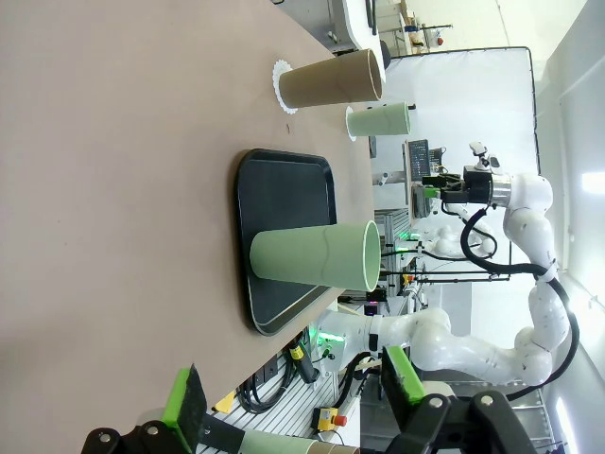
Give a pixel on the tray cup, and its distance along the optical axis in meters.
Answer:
(317,256), 0.403 meters

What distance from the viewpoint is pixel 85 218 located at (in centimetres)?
23.8

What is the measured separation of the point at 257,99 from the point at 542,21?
3882 millimetres

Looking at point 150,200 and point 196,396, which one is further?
point 150,200

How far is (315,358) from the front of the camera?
0.903m

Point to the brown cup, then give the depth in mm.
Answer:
[336,79], 488 mm

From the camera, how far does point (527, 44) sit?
2.600 m

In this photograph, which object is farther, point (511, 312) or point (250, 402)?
point (511, 312)

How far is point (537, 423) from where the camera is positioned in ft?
8.947

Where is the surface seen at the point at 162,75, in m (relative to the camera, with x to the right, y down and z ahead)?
(-0.136, -0.161, 0.305)

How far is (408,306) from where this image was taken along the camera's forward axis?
2206 millimetres

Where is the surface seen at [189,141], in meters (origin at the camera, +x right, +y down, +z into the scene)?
(-0.115, -0.100, 0.349)

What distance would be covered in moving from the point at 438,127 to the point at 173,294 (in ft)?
9.521

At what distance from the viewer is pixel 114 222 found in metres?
0.266

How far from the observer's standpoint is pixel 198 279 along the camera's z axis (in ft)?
1.202

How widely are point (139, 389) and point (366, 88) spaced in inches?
19.21

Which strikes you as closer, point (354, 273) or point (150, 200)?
point (150, 200)

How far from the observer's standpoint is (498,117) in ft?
8.082

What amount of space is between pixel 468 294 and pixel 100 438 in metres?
2.687
